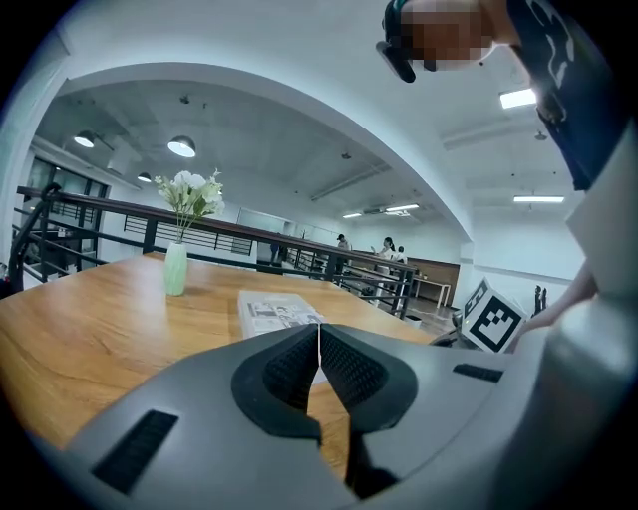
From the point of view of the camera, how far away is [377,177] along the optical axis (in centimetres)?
406.5

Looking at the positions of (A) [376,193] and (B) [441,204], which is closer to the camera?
(B) [441,204]

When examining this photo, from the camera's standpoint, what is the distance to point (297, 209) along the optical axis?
21.205ft

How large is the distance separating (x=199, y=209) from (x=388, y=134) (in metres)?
1.908

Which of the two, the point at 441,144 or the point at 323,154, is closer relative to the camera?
the point at 441,144

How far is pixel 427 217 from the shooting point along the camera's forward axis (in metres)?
4.952

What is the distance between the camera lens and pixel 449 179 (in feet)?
7.254

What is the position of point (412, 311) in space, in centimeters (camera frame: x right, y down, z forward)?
(240.6, 150.4, 341.1)

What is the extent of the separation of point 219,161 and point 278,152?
8.544 feet

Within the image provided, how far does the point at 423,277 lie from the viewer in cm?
459.9

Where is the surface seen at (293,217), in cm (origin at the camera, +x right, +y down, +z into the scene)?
(-114.5, -159.3, 649.0)

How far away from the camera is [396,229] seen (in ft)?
19.531

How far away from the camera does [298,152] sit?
385.1 cm

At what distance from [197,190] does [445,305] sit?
20.181 feet

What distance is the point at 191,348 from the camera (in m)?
0.185

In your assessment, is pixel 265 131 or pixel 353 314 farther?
pixel 265 131

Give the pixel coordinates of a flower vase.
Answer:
[176,270]

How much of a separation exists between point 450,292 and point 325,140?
587.8 cm
